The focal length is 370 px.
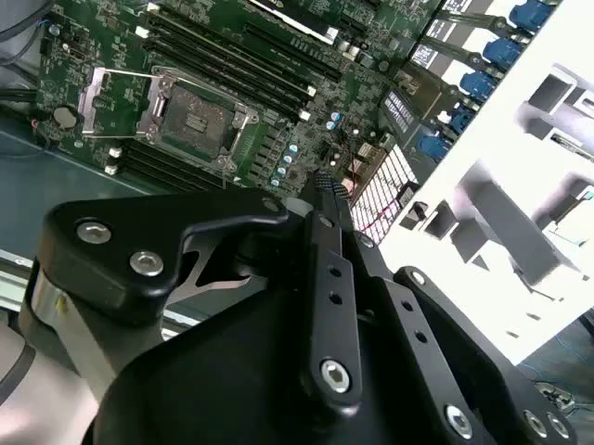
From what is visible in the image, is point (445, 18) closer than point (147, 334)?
No

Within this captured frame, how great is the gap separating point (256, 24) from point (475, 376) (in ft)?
0.987

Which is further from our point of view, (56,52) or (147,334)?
(56,52)

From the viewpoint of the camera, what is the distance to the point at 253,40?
0.307 meters

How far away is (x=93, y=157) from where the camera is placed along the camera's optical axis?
14.50 inches

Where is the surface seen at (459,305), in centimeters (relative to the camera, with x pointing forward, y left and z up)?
(48.6, -21.8, -11.3)

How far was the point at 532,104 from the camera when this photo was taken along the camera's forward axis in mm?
324

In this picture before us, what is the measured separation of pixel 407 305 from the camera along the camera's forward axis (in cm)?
9.4

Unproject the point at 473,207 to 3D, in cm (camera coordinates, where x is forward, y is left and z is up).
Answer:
(40.1, -19.5, 1.5)

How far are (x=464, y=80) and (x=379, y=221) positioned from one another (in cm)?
10.5

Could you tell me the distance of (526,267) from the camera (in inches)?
11.50

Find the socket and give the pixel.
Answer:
(200,116)

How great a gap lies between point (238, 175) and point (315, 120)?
9.5cm

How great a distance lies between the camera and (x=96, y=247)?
0.070m

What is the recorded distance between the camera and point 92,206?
8.0cm

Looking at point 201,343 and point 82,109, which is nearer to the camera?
point 201,343

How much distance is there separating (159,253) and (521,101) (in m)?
0.188

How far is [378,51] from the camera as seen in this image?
1.008ft
